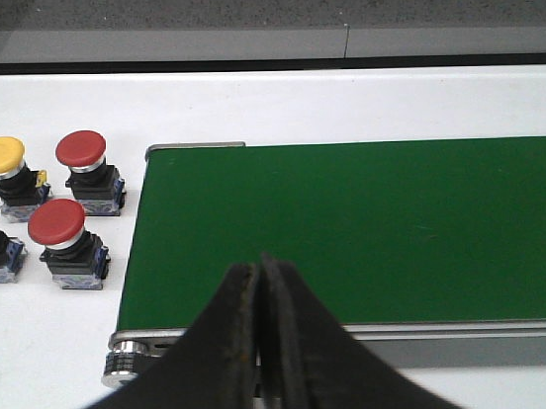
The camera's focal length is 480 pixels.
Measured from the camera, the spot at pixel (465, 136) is 48.3 cm away.
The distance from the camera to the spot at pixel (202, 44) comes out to 52.8 cm.
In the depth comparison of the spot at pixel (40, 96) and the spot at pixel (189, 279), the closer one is the spot at pixel (189, 279).
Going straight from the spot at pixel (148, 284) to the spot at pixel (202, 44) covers 31.7 cm.
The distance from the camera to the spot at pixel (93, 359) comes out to 34.7 cm.
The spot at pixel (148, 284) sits 30.7 cm from the camera.
